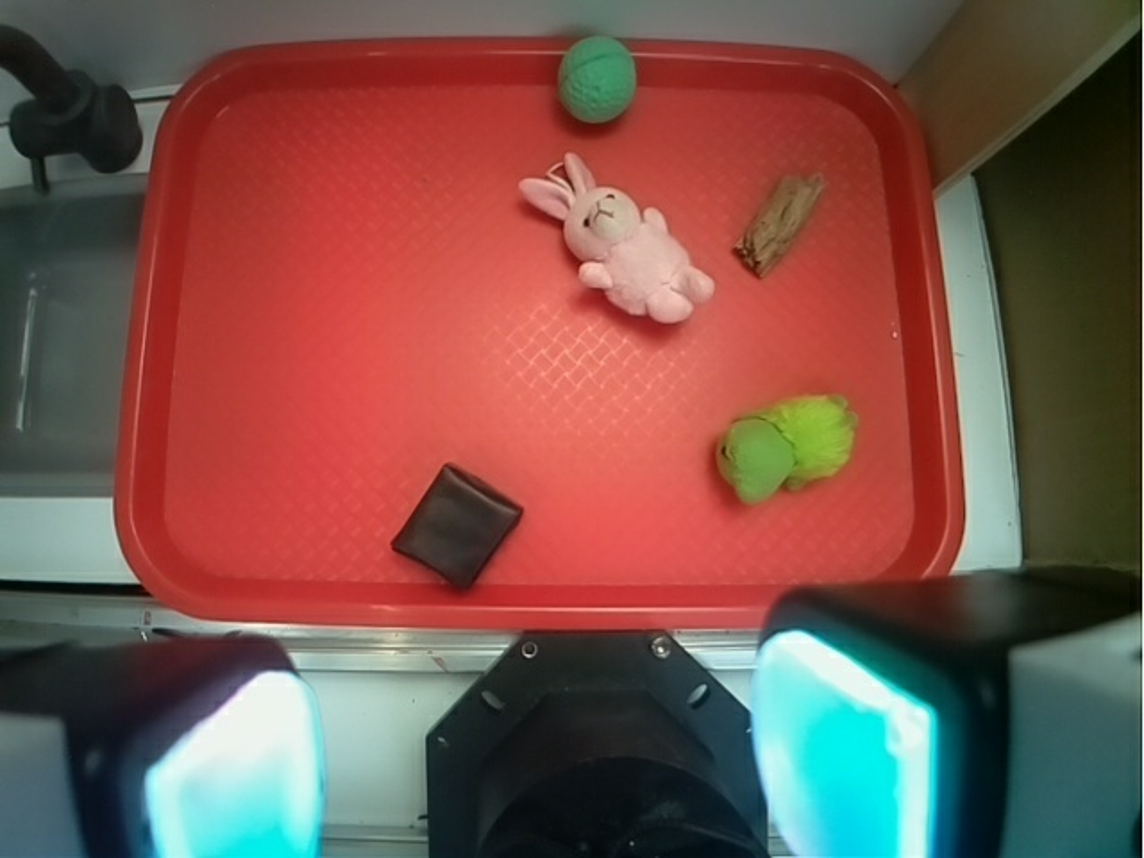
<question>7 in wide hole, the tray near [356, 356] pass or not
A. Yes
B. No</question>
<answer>B</answer>
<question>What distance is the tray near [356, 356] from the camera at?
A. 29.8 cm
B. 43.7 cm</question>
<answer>A</answer>
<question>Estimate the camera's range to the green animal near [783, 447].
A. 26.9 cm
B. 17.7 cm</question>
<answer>A</answer>
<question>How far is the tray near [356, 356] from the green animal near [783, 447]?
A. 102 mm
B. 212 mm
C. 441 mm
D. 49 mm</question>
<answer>B</answer>
